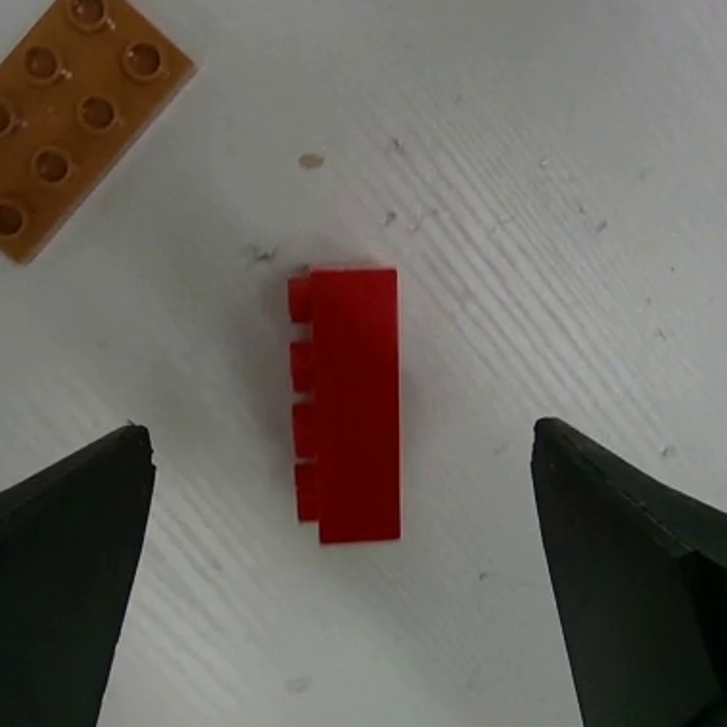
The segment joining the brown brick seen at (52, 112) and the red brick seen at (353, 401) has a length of 0.09 m.
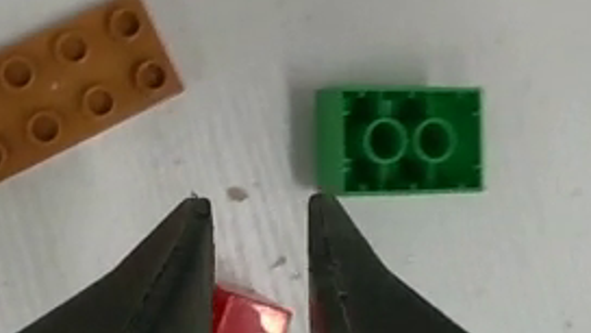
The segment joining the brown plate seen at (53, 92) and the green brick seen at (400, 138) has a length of 0.10 m.
